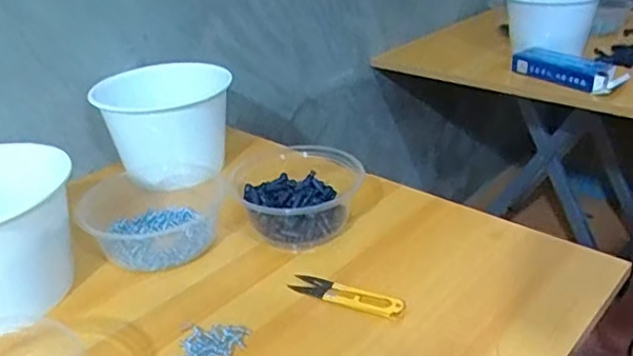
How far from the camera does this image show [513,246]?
531 millimetres

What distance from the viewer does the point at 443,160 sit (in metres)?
1.237

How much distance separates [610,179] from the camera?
1148mm

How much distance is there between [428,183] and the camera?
124.5 cm

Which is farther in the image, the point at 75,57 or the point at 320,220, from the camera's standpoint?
the point at 75,57

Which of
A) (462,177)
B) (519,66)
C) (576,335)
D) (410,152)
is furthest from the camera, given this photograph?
(462,177)

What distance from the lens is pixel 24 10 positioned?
607 millimetres

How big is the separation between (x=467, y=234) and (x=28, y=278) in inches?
15.25

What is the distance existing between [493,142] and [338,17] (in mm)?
582

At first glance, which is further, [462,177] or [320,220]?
[462,177]

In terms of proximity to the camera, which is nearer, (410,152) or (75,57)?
(75,57)

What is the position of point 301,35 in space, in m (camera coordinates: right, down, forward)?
(-0.023, -0.212, 0.873)

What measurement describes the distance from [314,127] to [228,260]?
1.493 feet

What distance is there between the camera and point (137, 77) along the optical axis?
640mm

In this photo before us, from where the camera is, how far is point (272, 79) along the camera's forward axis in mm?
863

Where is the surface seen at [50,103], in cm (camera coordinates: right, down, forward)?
(-29.6, -8.3, 65.5)

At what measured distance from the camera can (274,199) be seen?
1.848 feet

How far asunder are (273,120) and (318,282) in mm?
431

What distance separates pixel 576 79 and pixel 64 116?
64.8cm

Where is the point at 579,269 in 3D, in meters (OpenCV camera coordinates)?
(0.226, 0.078, 0.505)

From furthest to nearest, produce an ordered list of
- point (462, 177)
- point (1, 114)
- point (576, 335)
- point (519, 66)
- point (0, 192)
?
1. point (462, 177)
2. point (519, 66)
3. point (1, 114)
4. point (0, 192)
5. point (576, 335)

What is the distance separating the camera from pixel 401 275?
0.503 meters

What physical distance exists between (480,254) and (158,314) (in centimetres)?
28.3
